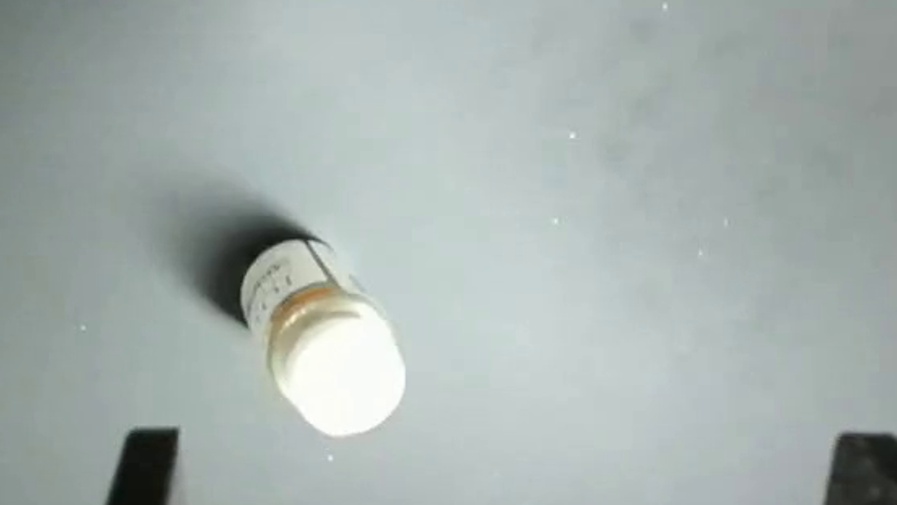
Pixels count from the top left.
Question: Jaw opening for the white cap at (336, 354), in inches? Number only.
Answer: 1.8

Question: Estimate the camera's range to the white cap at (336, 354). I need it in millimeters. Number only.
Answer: 426

